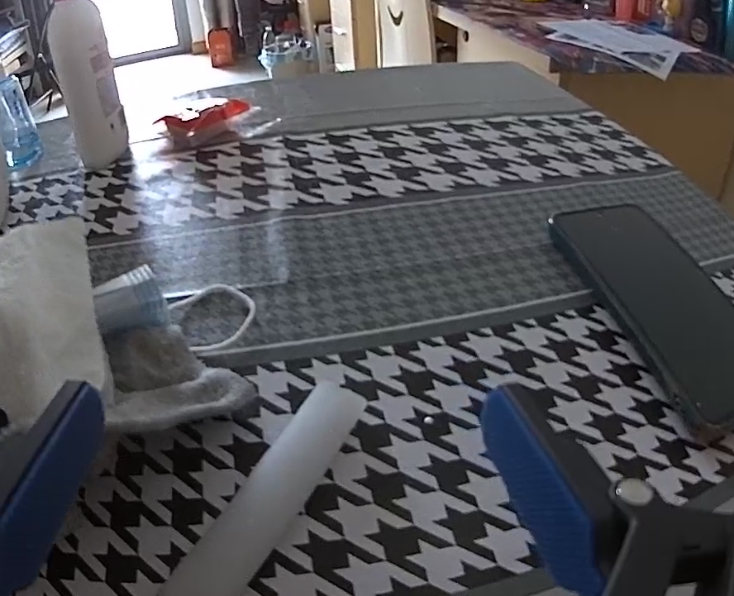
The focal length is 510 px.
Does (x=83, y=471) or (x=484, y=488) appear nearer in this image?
(x=83, y=471)

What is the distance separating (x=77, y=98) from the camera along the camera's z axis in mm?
323

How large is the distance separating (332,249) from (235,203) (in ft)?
0.271

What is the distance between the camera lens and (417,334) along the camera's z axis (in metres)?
0.232

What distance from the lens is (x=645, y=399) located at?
19.9 centimetres

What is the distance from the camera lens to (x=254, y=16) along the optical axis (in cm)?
280.1

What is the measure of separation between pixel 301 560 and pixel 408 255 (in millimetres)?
171

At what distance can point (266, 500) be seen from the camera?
6.29 inches

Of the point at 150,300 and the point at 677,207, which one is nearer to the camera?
the point at 150,300

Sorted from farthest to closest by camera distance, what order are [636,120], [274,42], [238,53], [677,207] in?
[238,53]
[274,42]
[636,120]
[677,207]

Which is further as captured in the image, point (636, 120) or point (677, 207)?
point (636, 120)

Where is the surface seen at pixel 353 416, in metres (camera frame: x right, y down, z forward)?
(-0.004, 0.045, 0.190)

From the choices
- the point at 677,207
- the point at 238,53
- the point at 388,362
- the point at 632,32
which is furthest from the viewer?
the point at 238,53

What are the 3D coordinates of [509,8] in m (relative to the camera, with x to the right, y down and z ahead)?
(0.303, -0.557, 0.858)

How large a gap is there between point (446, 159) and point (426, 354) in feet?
0.625

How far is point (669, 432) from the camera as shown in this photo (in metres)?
0.185

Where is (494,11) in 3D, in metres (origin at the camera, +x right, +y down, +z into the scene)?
(0.261, -0.529, 0.831)

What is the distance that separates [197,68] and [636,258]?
3.371 m

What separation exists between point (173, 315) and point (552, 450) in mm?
201

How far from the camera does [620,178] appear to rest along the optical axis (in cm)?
34.5

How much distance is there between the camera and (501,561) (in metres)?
0.152

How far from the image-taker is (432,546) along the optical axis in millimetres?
157

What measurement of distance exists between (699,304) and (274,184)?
275mm
